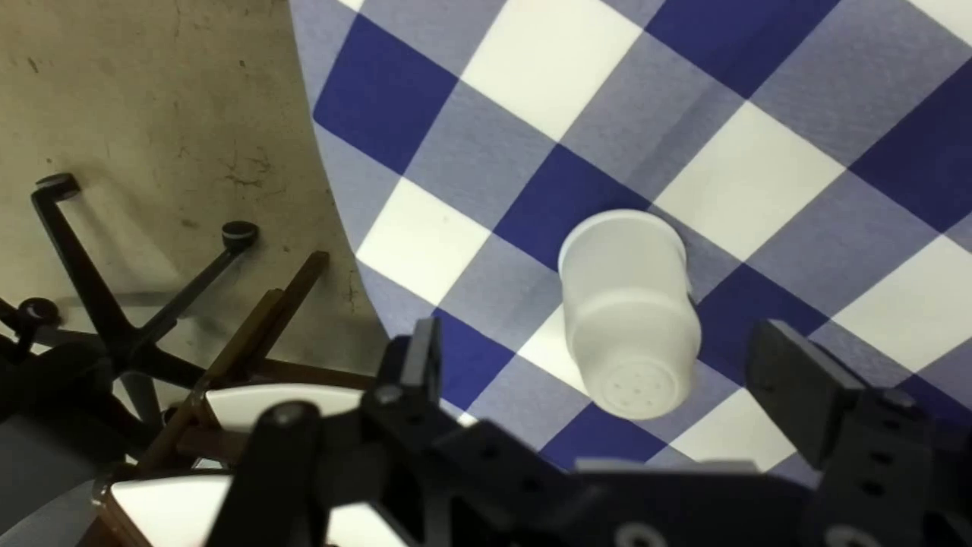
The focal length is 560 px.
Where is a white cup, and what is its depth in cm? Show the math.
Pixel: (632, 325)
Edges: (565, 327), (690, 302)
Apparent span = sqrt((690 - 565)**2 + (327 - 302)**2) = 127 px
Physical span ~ 3.7 cm
Depth = focal length * physical span / apparent span = 560 * 3.7 / 127 = 16.3 cm
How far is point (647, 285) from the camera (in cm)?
16.7
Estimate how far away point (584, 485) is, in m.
0.086
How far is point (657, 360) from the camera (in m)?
0.151
